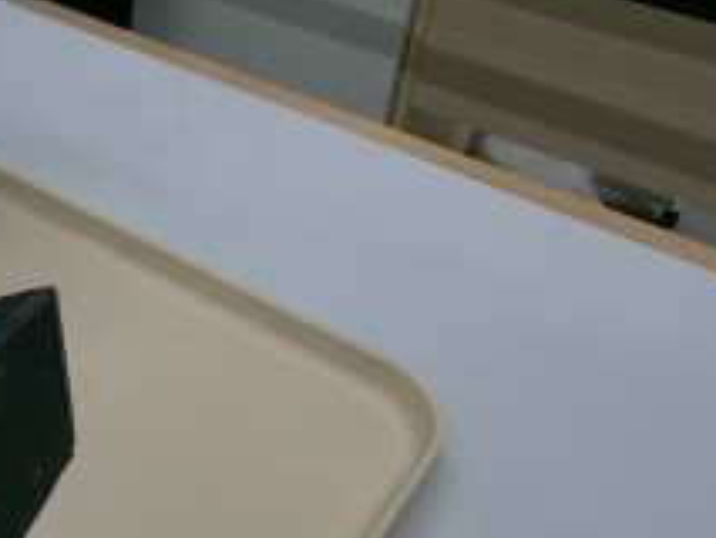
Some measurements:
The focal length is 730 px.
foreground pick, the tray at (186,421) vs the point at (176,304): the tray at (186,421)
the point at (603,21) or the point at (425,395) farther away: the point at (603,21)
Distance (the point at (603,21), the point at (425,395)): 121.4 centimetres
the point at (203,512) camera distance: 19.9 centimetres
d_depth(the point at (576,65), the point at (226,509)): 113.8 centimetres
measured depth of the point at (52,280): 27.7 centimetres
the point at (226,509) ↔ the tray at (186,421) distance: 3.6 centimetres
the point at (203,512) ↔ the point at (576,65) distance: 129.9 centimetres
